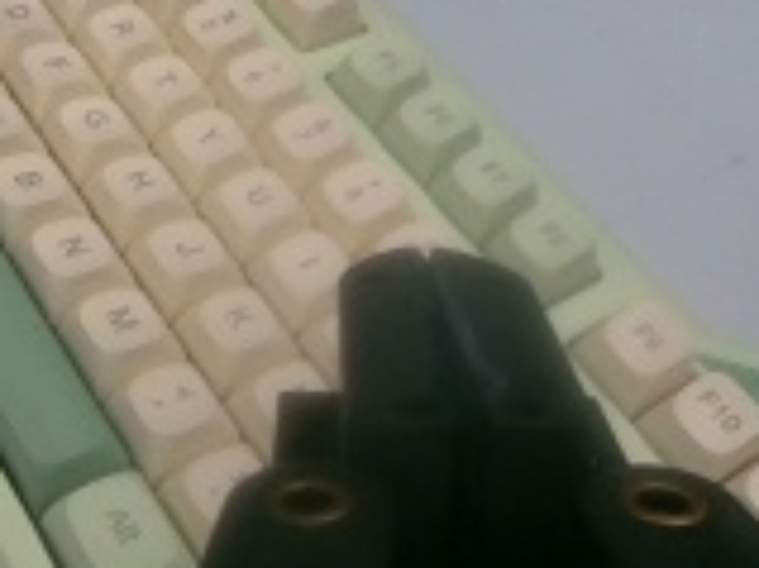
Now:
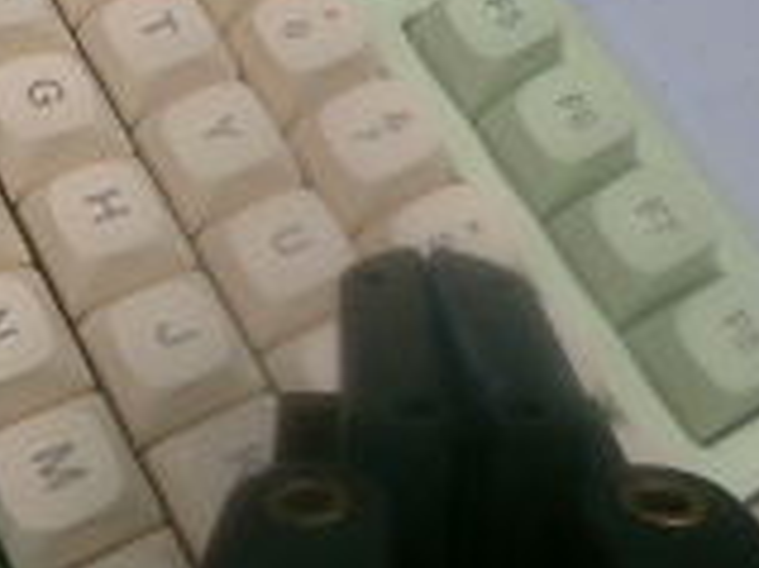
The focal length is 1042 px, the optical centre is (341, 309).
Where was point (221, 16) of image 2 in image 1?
[204, 73]
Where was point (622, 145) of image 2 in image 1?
[470, 132]
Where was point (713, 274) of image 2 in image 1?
[533, 203]
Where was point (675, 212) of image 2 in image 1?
[505, 169]
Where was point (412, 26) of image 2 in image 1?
[330, 77]
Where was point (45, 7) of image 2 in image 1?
[89, 72]
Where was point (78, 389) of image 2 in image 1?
[129, 281]
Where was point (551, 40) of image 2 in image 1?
[420, 76]
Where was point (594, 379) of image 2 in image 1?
hidden
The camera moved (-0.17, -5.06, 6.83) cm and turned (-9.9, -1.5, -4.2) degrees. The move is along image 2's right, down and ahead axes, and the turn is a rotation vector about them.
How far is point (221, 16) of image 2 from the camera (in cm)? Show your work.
Same point in image 1: (204, 73)
Lens distortion: small
Without the rotation = (204, 73) rotated by (9.9, 1.5, 4.2) degrees = (250, -134)
Shift in y = -134 - 16 = -150 px
Pixels from centre = -134 - 309 = -443 px
Depth = (focal length * move down - pixels from centre * move ahead) / shift = (1042 * (-5.06) - (-443) * 6.83) / (-150) = (-5272.52 - (-3025.69)) / (-150) = -2246.83 / (-150) = 15.0 cm
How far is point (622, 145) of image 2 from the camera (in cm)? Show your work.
Same point in image 1: (470, 132)
Lens distortion: small
Without the rotation = (470, 132) rotated by (9.9, 1.5, 4.2) degrees = (524, -50)
Shift in y = -50 - 145 = -195 px
Pixels from centre = -50 - 309 = -359 px
Depth = (focal length * move down - pixels from centre * move ahead) / shift = (1042 * (-5.06) - (-359) * 6.83) / (-195) = (-5272.52 - (-2451.97)) / (-195) = -2820.55 / (-195) = 14.5 cm
